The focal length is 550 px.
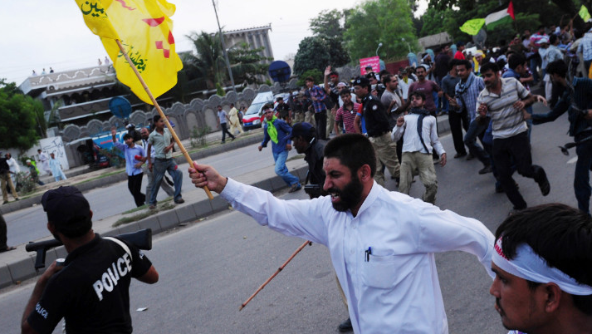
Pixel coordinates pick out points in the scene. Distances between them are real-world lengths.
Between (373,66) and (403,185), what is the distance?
2264 centimetres

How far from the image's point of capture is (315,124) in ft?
54.5

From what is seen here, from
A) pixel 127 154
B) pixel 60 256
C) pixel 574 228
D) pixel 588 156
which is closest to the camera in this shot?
pixel 574 228

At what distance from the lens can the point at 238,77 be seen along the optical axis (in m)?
47.9

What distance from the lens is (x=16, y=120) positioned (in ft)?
107

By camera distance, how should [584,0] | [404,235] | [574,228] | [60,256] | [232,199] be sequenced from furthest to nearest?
[584,0] → [60,256] → [232,199] → [404,235] → [574,228]

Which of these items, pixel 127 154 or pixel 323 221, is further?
pixel 127 154

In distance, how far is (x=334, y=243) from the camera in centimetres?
260

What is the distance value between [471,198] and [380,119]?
1.74m

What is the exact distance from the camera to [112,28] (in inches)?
117

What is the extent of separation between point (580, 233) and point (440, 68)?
13361 millimetres

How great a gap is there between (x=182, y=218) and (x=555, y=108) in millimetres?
6432

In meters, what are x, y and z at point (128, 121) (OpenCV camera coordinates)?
(-8.87, -2.41, 29.60)

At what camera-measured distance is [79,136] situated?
100 feet

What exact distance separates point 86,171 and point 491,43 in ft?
94.9

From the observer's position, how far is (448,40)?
185 feet

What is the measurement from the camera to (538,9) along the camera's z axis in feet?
142

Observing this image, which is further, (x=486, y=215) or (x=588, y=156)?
(x=486, y=215)

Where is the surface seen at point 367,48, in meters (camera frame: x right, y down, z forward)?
(7.85, -12.98, 59.64)

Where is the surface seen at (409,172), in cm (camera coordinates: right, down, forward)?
(146, 7, 701)

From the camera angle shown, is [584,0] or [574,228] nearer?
[574,228]

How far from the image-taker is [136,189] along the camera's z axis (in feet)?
36.6

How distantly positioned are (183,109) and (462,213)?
90.6 feet
